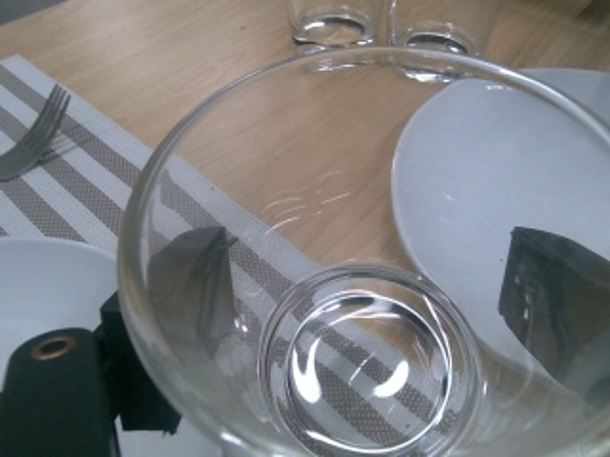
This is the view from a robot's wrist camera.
[request] The spot at pixel (437, 29) or the spot at pixel (40, 71): which one is nearer the camera? Return JSON.
[reply] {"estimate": "spot at pixel (437, 29)"}
[request] Say the depth of the spot at pixel (140, 21). In centimeters, please. Round it. Return JSON.
[reply] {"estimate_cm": 34}
[request] Along the viewing direction, how far away is the spot at pixel (18, 208)? In centimeters, please. Round it. Return JSON.
[reply] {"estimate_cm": 22}
[request] Could you check if the spot at pixel (21, 86) is closer to the camera than 10 centimetres? Return JSON.
[reply] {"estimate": false}
[request] Which lies at the greater depth: the spot at pixel (128, 360) or the spot at pixel (29, 31)? Return JSON.
[reply] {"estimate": "spot at pixel (29, 31)"}
[request] How far are the spot at pixel (437, 29) and the spot at pixel (128, 360) from each other? In centimeters, please. Round it. Return JSON.
[reply] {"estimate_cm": 24}
